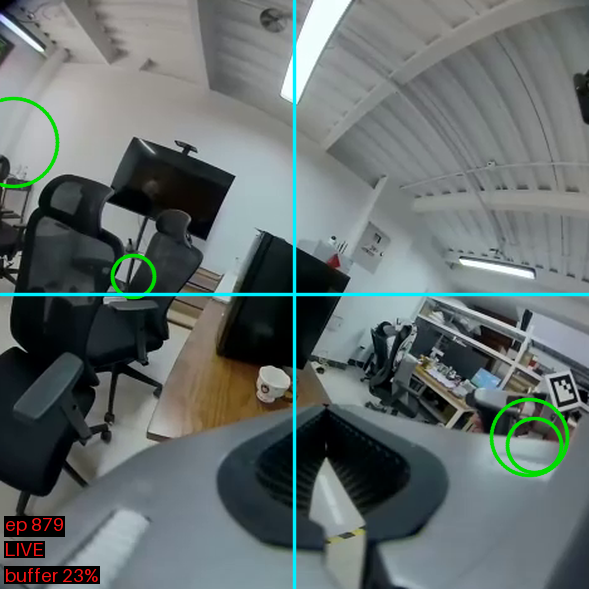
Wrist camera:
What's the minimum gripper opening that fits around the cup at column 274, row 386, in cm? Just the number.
10.8

